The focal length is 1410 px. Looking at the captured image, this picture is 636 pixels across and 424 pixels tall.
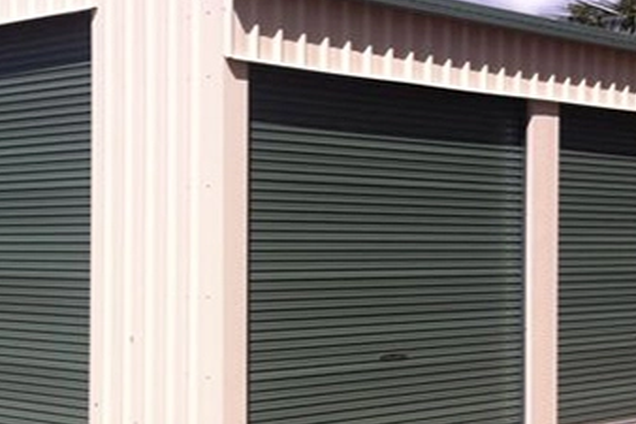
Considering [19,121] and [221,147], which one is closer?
[221,147]

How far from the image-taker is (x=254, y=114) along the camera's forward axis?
30.7 ft

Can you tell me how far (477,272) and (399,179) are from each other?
3.98ft

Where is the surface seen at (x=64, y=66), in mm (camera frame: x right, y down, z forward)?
(-1828, -1047, 10114)

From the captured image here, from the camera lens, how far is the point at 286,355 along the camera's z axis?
9.61m

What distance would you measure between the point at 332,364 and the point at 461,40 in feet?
8.90

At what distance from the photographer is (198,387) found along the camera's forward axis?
894 cm

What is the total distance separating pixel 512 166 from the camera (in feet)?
38.1

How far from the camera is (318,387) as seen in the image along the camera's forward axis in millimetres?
9893

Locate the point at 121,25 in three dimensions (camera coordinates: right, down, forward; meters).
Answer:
(-1.32, -1.26, 9.44)

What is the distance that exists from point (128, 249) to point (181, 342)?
2.49 ft

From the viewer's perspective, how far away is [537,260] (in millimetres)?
11687

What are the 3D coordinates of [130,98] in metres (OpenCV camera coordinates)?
(-1.25, -0.75, 9.34)

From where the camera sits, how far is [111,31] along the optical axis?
9.50 metres

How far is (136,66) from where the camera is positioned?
9336 mm

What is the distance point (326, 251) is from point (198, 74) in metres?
1.75

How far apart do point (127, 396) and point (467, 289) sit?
10.4ft

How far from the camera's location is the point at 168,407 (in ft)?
29.9

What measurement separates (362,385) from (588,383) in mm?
2925

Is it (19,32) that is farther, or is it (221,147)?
(19,32)

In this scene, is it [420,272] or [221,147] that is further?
[420,272]
